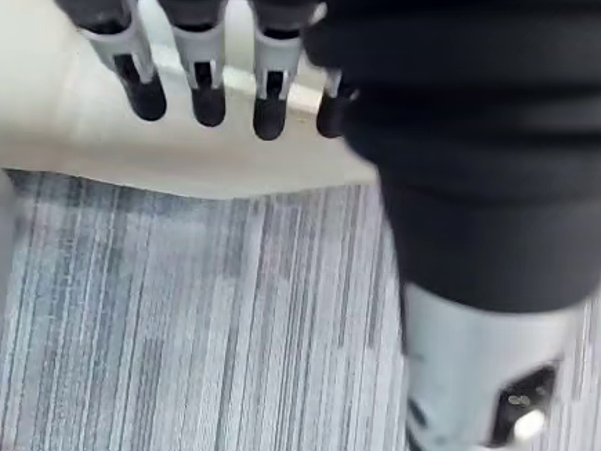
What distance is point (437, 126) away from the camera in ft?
0.25

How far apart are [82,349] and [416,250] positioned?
1.712 ft

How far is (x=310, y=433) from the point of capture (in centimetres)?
68.7

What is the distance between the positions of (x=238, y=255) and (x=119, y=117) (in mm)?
391

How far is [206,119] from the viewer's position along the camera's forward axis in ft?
0.66

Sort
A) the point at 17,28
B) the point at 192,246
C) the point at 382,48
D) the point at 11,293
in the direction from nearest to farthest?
the point at 382,48, the point at 17,28, the point at 11,293, the point at 192,246

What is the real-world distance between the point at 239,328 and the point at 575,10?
0.60 meters

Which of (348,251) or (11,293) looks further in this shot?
(348,251)

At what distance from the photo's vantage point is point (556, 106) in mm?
76

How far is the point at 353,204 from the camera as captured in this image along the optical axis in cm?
72.8

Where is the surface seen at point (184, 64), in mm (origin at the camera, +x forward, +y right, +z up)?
(158, -46, 63)

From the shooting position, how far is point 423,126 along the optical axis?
0.07 meters

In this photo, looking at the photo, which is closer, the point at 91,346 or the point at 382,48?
the point at 382,48

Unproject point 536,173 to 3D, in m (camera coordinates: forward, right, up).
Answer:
(0.081, 0.044, 0.010)

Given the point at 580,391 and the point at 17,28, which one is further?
the point at 580,391

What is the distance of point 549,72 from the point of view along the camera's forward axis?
7.3 cm

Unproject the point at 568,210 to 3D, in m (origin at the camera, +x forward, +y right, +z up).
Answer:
(0.087, 0.053, 0.003)

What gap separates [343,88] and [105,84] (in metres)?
0.15

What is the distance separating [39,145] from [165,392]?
409mm

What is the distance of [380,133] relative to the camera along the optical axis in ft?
0.26

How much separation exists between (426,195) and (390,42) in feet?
0.13

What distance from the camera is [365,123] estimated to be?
79 millimetres

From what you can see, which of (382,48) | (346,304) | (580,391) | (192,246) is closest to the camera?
(382,48)
